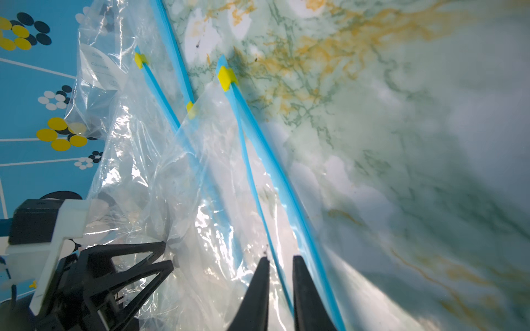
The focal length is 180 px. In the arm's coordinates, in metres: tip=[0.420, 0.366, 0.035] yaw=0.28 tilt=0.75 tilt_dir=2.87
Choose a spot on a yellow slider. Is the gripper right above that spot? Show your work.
Yellow slider: pixel (226, 77)
Where the gripper would land: (300, 247)
Offset right in the image ≈ -0.058 m
Offset up in the image ≈ 0.102 m
Image right, in the arm's axes = (cos(yaw), sin(yaw)) = (cos(0.28), sin(0.28)) = (0.961, 0.276)
Image up, in the arm's axes = (-sin(yaw), cos(yaw)) = (-0.276, 0.961)
Move = offset right × image right + offset up × image up = -0.058 × (0.961, 0.276) + 0.102 × (-0.276, 0.961) = (-0.084, 0.082) m
New position = tip + move = (0.420, 0.366) + (-0.084, 0.082) = (0.336, 0.448) m
Distance to move = √((-0.084)² + 0.082²) = 0.117 m
Lined up (within 0.02 m)? 0.117 ≥ 0.02, so no
